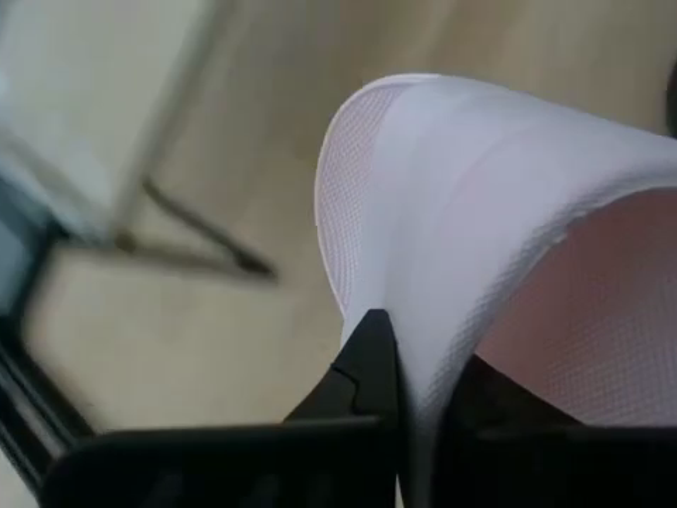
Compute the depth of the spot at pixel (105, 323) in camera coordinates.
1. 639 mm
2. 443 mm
2
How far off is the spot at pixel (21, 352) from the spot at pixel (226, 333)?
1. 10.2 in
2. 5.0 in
1
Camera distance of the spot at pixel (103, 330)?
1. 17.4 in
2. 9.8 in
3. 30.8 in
1
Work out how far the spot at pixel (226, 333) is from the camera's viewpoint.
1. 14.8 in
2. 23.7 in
1
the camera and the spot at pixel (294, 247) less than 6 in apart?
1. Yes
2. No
2
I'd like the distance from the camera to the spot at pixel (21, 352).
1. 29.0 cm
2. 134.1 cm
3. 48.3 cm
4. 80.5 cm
3
